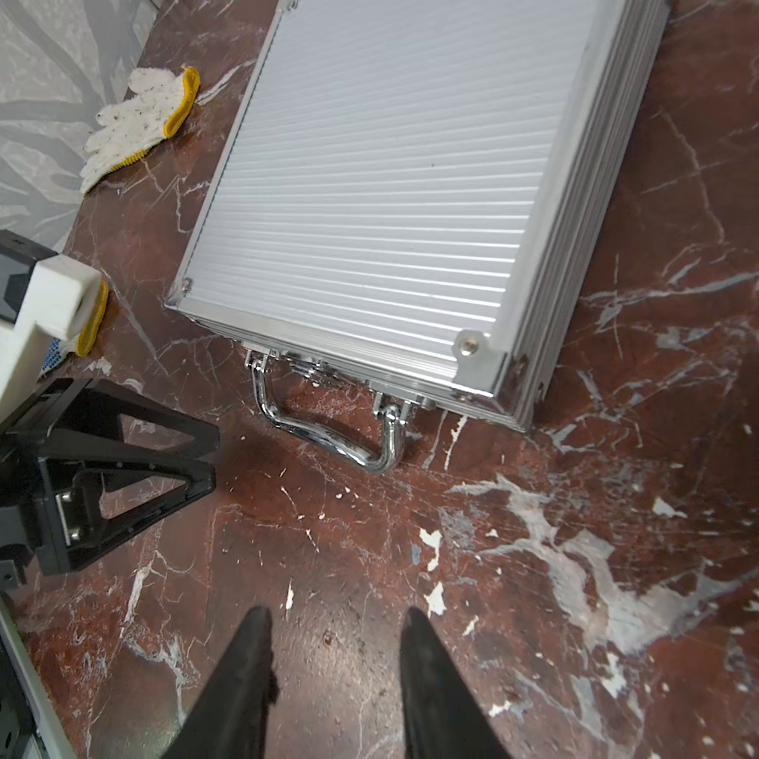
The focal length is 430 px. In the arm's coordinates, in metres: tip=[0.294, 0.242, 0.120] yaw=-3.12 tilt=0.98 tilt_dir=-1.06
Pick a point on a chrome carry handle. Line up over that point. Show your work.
Chrome carry handle: pixel (375, 462)
Where the gripper would land: (481, 593)
Gap right in the picture ≈ -0.043 m
Gap up in the picture ≈ 0.054 m
Picture right, in the arm's axes = (cos(yaw), sin(yaw)) = (cos(-3.12), sin(-3.12)) = (-1.000, -0.022)
Picture up, in the arm's axes = (-sin(yaw), cos(yaw)) = (0.022, -1.000)
Move = gap right · picture right + gap up · picture up = -0.043 · (-1.000, -0.022) + 0.054 · (0.022, -1.000) = (0.044, -0.053) m
Target = tip + move = (0.294, 0.242) + (0.044, -0.053) = (0.338, 0.189) m
Distance to move = √(0.044² + (-0.053)²) = 0.069 m
Lined up before moving (within 0.02 m)? 0.069 ≥ 0.02, so no
